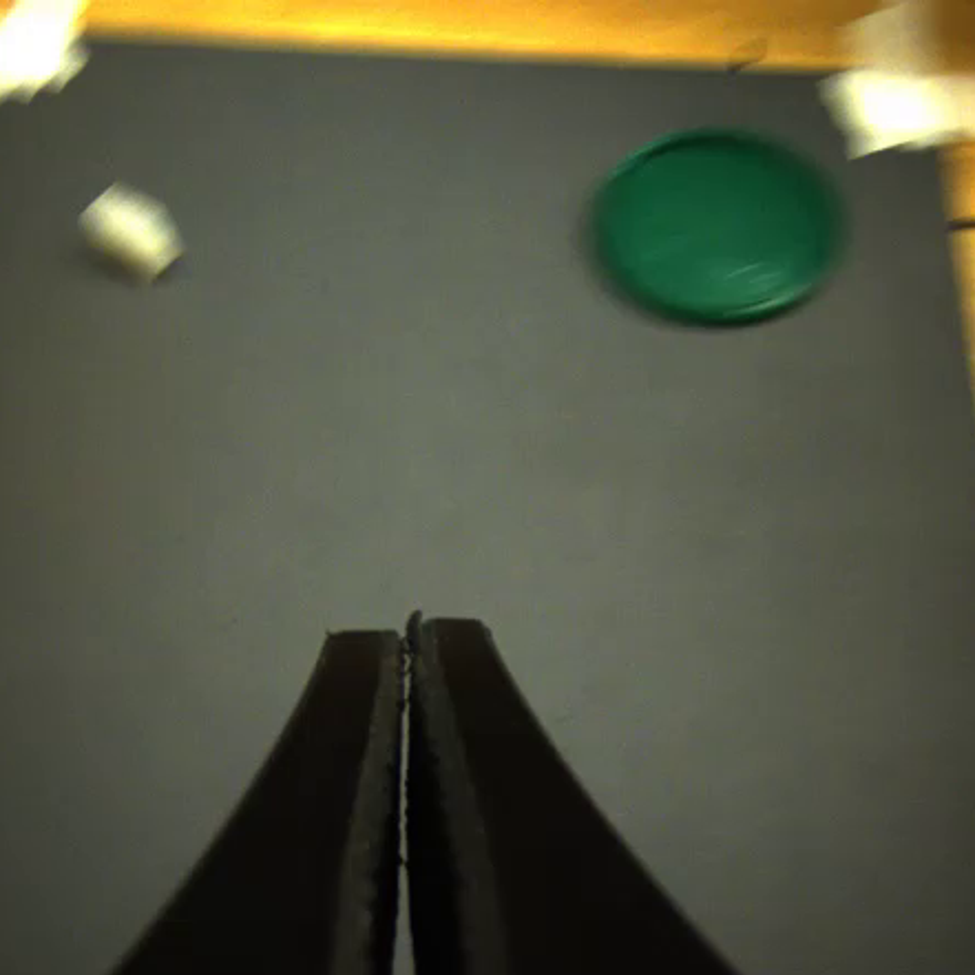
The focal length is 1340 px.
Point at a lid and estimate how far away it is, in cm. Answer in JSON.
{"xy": [719, 226], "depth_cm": 46.6}
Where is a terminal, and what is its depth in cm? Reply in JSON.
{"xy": [131, 231], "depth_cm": 48.2}
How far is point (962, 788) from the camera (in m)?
0.358
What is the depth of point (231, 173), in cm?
50.5
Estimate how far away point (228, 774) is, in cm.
37.3
